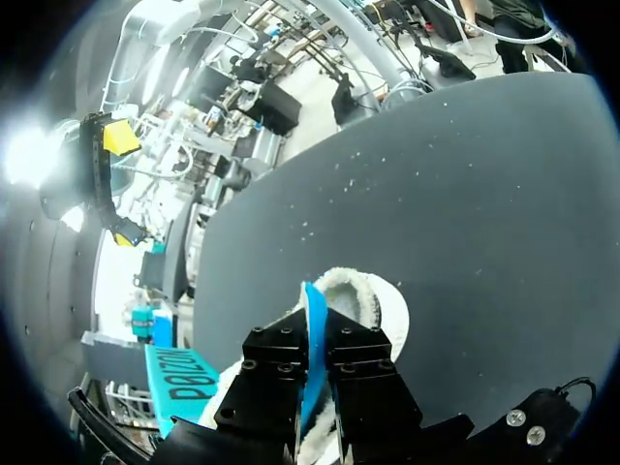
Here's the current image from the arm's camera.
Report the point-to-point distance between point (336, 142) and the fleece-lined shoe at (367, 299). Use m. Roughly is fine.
0.22
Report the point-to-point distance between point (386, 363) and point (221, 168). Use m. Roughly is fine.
2.53
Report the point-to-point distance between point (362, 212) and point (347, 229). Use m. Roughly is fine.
0.02
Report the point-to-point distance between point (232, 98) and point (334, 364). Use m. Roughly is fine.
2.39
